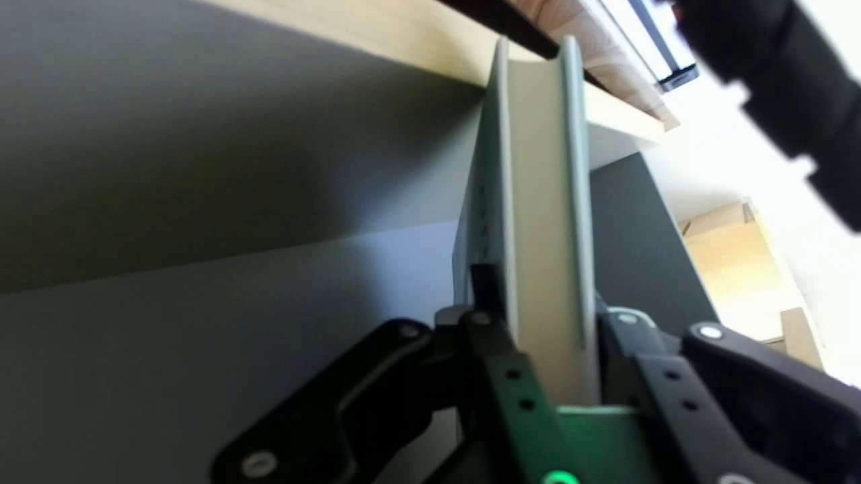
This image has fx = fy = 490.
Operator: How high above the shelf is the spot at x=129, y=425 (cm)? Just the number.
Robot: 0.0
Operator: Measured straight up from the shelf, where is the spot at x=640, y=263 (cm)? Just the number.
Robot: 10.6
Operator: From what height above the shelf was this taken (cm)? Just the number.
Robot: 23.9
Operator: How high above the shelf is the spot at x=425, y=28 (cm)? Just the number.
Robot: 18.2
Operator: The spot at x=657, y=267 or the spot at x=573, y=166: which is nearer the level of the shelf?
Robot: spot at x=657, y=267
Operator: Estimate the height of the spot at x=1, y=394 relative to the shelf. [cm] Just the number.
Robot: 0.0
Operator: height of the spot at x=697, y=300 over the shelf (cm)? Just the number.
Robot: 14.5
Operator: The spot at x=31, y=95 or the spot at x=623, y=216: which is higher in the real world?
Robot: spot at x=31, y=95
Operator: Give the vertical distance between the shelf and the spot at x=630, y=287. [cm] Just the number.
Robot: 8.6
